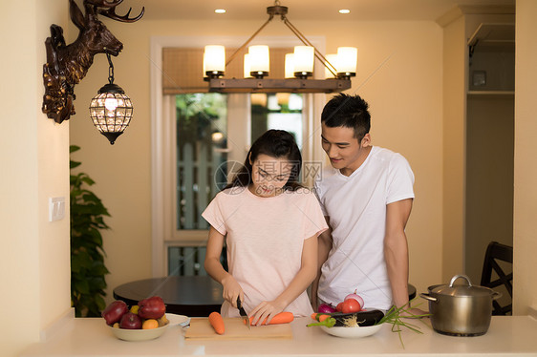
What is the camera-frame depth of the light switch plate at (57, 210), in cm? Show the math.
Edges: (57, 197), (57, 221)
True size parallel to the image plane: about 8.1 cm
Apparent size = 221 - 197 = 24 px
Focal length: about 610 px
Distance from the camera = focal length * true size / apparent size = 610 * 8.1 / 24 = 205.9 cm
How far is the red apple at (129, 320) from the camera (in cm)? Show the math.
Edges: (118, 321), (142, 321)
True size parallel to the image plane: about 7.2 cm
Apparent size = 142 - 118 = 24 px
Distance from the camera = focal length * true size / apparent size = 610 * 7.2 / 24 = 183.0 cm
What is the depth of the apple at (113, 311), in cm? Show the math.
Edges: (125, 302), (105, 322)
True size parallel to the image plane: about 8.8 cm
Apparent size = sqrt((125 - 105)^2 + (322 - 302)^2) = 28 px
Distance from the camera = focal length * true size / apparent size = 610 * 8.8 / 28 = 191.7 cm
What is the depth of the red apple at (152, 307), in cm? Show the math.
Edges: (138, 308), (166, 308)
True size parallel to the image plane: about 8.7 cm
Apparent size = 166 - 138 = 28 px
Distance from the camera = focal length * true size / apparent size = 610 * 8.7 / 28 = 189.5 cm
